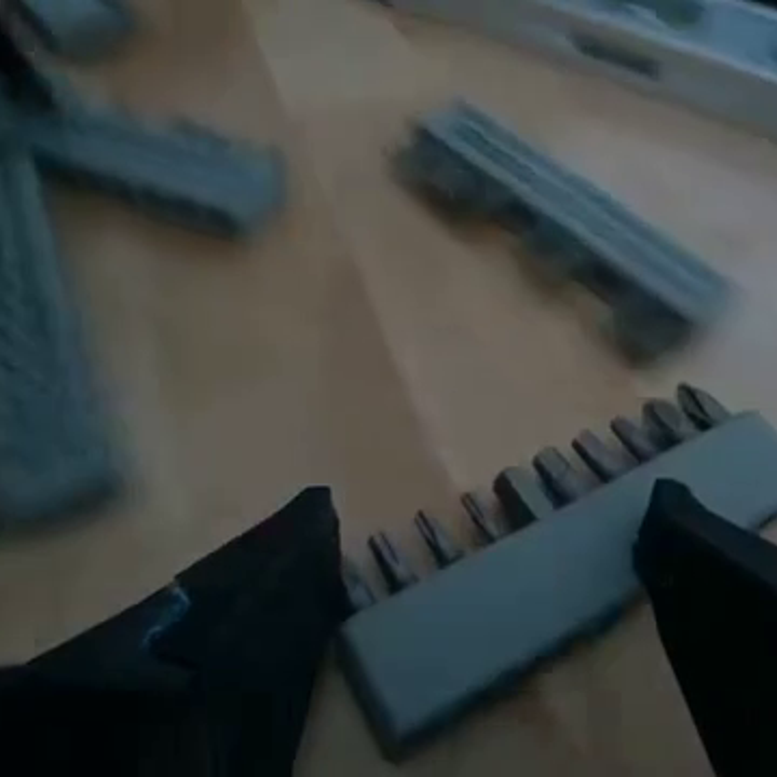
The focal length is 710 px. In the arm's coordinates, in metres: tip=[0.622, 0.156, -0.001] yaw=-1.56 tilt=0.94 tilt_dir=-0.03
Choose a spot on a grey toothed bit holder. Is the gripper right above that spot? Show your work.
Grey toothed bit holder: at (575, 549)
Spot straight below the gripper: (484, 532)
Error right in the picture ≈ 0.013 m
Error up in the picture ≈ -0.005 m
Picture right, in the arm's axes = (cos(yaw), sin(yaw)) = (cos(-1.56), sin(-1.56)) = (0.011, -1.000)
Picture up, in the arm's axes = (-sin(yaw), cos(yaw)) = (1.000, 0.011)
Move = error right × picture right + error up × picture up = 0.013 × (0.011, -1.000) + (-0.005) × (1.000, 0.011) = (-0.005, -0.013) m
New position = tip + move = (0.622, 0.156) + (-0.005, -0.013) = (0.617, 0.143) m
Distance to move = √((-0.005)² + (-0.013)²) = 0.014 m
Lined up (within 0.02 m)? 0.014 < 0.02, so yes
